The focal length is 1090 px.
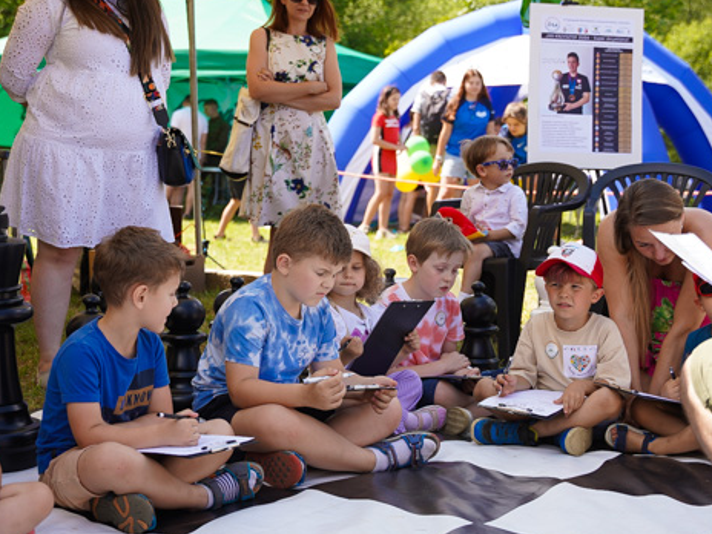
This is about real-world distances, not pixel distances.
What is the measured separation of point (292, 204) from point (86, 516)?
2509mm

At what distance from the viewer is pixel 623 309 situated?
12.6 ft

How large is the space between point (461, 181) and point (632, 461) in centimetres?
782

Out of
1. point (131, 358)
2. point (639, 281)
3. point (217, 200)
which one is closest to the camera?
point (131, 358)

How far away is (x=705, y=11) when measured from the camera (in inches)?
1327

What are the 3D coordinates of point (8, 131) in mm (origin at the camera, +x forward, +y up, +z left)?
(17744, 2210, 5668)

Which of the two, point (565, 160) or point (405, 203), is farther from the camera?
point (405, 203)

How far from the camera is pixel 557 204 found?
16.4ft

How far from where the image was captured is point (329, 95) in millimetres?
5013

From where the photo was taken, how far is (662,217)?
3662mm

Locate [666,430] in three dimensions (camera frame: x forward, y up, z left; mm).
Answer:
(3563, -535, -1016)

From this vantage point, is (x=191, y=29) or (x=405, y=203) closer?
(x=191, y=29)

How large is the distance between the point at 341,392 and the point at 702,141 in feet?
33.2

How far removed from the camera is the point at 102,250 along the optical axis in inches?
116

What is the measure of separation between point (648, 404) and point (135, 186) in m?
2.07

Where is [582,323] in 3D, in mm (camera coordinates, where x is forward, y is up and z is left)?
(3749, -193, -776)

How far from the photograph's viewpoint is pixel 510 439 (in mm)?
3653

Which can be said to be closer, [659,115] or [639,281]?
[639,281]

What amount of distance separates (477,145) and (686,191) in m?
1.26

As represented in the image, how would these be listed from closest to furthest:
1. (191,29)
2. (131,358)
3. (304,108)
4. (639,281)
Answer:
(131,358) < (639,281) < (304,108) < (191,29)

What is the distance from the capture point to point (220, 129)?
1618cm

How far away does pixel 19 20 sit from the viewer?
13.2ft

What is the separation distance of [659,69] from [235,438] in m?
10.3
